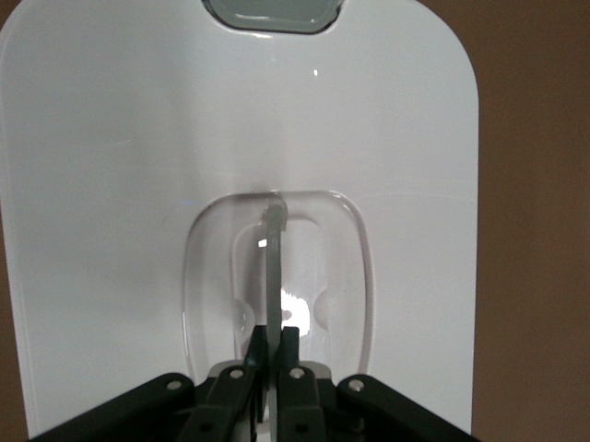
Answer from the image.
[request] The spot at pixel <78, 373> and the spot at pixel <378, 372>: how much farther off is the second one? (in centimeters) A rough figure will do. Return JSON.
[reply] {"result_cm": 4}
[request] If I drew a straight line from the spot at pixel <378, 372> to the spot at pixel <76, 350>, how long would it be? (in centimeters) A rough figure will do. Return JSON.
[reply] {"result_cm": 15}
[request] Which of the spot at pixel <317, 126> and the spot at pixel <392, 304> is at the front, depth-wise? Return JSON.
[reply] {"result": "spot at pixel <317, 126>"}
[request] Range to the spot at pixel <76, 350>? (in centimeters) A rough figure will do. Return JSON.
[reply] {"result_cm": 16}
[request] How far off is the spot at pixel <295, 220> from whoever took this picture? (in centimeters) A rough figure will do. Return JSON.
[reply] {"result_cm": 17}
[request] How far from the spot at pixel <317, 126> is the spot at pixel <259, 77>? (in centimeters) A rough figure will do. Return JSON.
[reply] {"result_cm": 3}
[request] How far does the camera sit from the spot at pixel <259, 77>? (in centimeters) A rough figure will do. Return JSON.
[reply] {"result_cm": 16}
